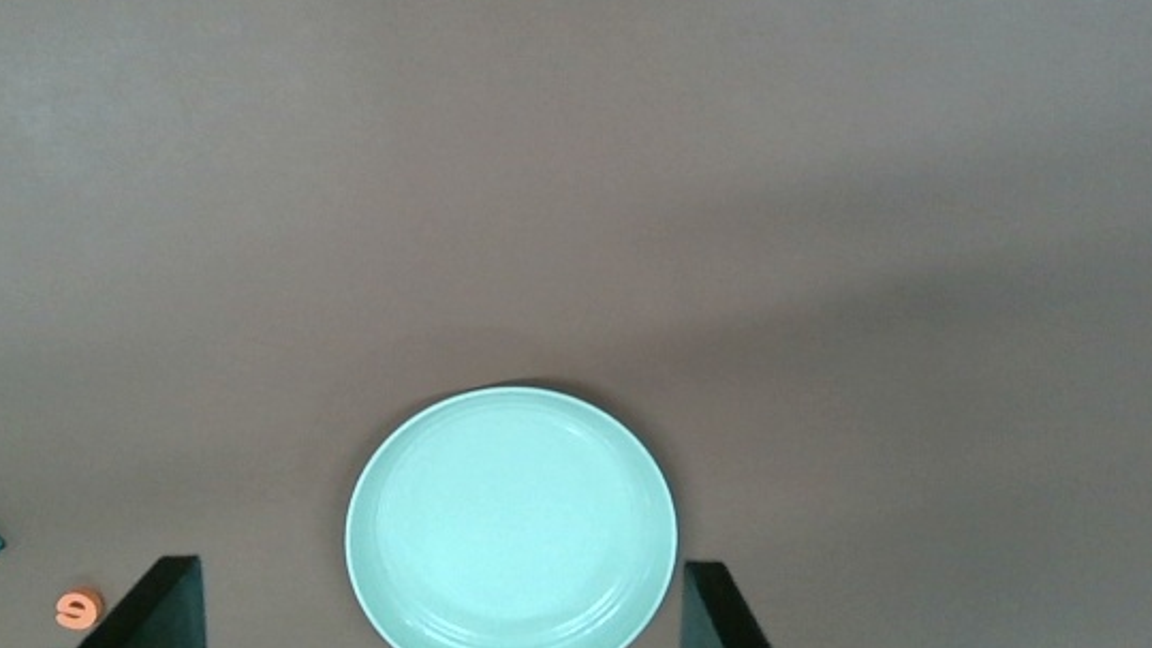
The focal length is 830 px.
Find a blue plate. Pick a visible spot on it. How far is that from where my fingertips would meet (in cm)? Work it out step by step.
Where the fingertips would meet: at (450, 580), depth ≈ 16.4 cm
Blue plate: at (511, 537), depth ≈ 51.7 cm
Ahead = object depth - fingertip depth = 51.7 - 16.4 = 35.3 cm
Right of the fingertips ≈ 1.5 cm
Down from the fingertips ≈ 10.2 cm
Total distance = √(ahead² + right² + down²) = √(35.3² + 1.5² + 10.2²) = 36.8 cm
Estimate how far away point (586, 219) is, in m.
0.48
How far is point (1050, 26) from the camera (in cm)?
46.0
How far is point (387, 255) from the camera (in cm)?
48.4
